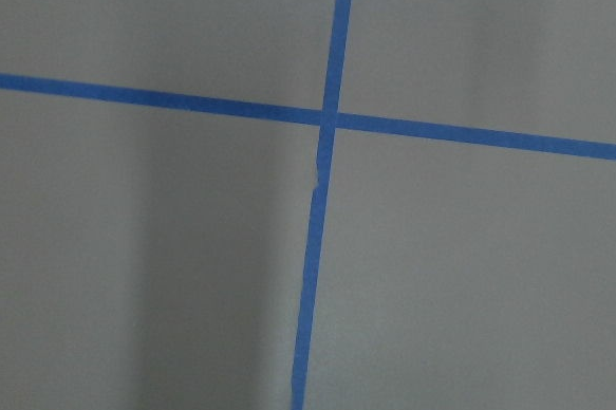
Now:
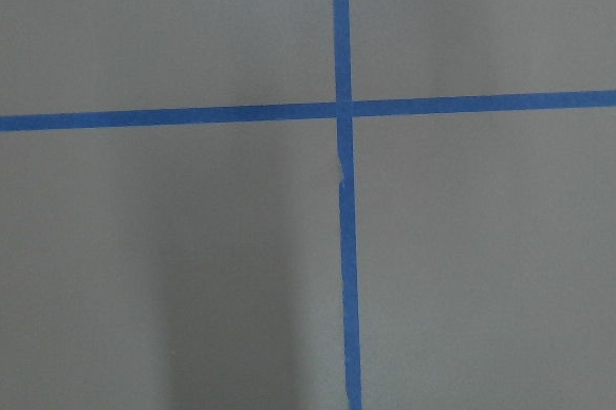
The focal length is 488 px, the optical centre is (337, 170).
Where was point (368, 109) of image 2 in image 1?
[352, 122]
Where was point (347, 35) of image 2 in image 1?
[343, 46]
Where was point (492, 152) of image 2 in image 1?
[465, 183]
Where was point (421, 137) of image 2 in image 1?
[399, 158]
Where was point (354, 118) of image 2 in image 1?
[337, 129]
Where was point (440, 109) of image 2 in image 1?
[422, 133]
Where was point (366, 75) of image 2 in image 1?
[355, 89]
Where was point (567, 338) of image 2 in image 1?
[505, 366]
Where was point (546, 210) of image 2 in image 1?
[507, 246]
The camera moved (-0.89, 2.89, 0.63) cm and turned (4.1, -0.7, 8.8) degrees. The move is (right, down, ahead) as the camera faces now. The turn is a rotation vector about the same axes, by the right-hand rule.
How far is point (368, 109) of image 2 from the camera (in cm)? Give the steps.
Same point in image 1: (352, 122)
Lens distortion: small
Corrected for the turn = (352, 122) rotated by (-4.1, 0.7, -8.8) degrees = (353, 155)
Parallax in y = 155 − 109 = 46 px
Pixels from centre = 155 − 170 = -15 px
Depth = (focal length × move down − pixels from centre × move ahead) ÷ parallax = (488 × 2.89 − (-15) × 0.63) ÷ 46 = (1410.32 − (-9.45)) ÷ 46 = 1419.77 ÷ 46 = 30.9 cm
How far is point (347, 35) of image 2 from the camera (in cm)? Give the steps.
Same point in image 1: (343, 46)
Lens distortion: small
Corrected for the turn = (343, 46) rotated by (-4.1, 0.7, -8.8) degrees = (333, 83)
Parallax in y = 83 − 35 = 48 px
Pixels from centre = 83 − 170 = -87 px
Depth = (focal length × move down − pixels from centre × move ahead) ÷ parallax = (488 × 2.89 − (-87) × 0.63) ÷ 48 = (1410.32 − (-54.81)) ÷ 48 = 1465.13 ÷ 48 = 30.5 cm
